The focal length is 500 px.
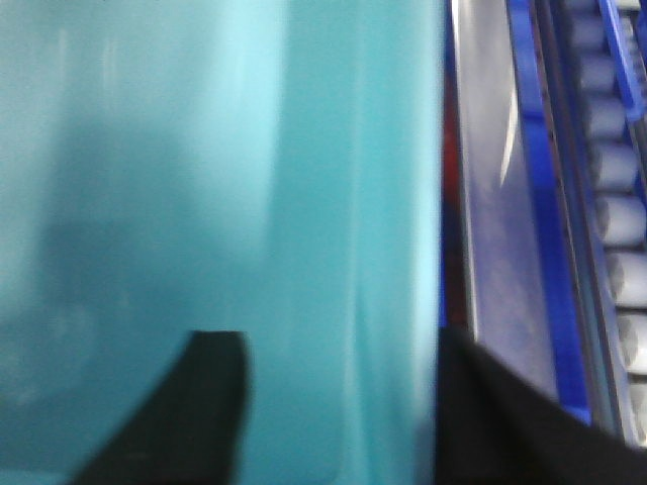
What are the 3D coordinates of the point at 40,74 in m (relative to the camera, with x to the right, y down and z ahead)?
(-0.123, -0.066, 0.220)

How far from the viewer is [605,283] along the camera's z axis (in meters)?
0.273

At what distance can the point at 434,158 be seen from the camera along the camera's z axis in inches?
5.15

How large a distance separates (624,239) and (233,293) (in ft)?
0.749

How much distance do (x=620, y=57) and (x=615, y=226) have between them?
0.120 metres

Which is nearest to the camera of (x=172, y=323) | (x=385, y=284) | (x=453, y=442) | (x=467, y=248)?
(x=453, y=442)

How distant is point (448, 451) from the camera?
0.266ft

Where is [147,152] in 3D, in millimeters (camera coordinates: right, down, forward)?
(-76, -32, 217)

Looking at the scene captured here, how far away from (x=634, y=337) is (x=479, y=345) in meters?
0.210

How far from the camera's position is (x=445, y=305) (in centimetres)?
24.6

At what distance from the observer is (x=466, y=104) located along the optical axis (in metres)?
0.297

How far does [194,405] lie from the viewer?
84mm

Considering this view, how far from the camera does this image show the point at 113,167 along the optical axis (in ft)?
0.703

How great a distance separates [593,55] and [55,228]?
34.7cm

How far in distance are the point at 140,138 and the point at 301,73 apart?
7.7cm

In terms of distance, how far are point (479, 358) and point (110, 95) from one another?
194 millimetres

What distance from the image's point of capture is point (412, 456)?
0.294ft

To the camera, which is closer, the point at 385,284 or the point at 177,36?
the point at 385,284

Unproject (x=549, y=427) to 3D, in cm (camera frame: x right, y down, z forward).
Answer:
(3.3, 3.0, 7.4)

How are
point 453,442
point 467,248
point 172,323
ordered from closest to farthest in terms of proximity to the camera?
point 453,442, point 172,323, point 467,248

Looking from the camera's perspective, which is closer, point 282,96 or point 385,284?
point 385,284

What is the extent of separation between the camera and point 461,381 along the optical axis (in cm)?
9.5

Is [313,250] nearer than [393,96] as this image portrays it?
No
